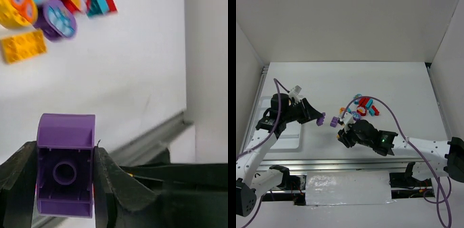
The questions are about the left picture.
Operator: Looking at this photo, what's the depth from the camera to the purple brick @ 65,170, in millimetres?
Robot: It's 147 millimetres away.
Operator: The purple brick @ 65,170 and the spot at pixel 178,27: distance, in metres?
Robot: About 0.682 metres, straight-line.
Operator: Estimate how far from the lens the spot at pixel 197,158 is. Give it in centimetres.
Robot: Approximately 90.1 centimetres.
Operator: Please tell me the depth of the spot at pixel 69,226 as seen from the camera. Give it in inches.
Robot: 16.9 inches or so.
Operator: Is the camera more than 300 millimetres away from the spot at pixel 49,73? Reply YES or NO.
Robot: YES
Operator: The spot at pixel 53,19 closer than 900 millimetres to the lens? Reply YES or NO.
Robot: YES
